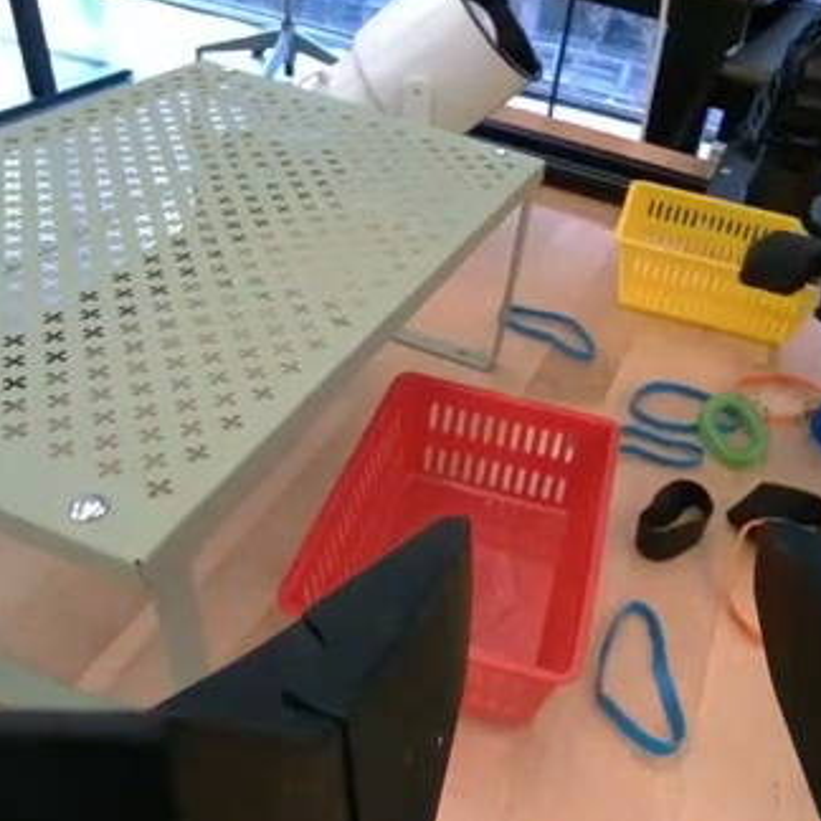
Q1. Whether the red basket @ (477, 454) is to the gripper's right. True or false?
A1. False.

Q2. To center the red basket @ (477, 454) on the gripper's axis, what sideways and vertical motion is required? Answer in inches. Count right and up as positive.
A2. (-1.5, -4.3)

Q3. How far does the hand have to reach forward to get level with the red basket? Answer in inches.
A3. 11.5

